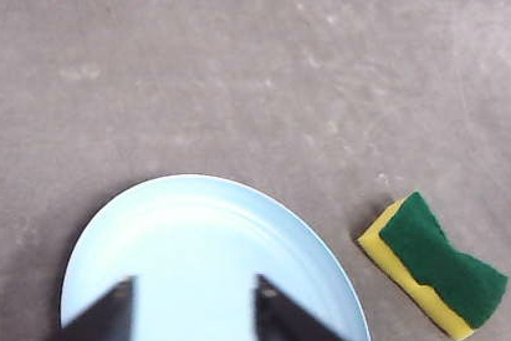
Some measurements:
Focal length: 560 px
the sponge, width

0.05 m

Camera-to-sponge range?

0.43 m

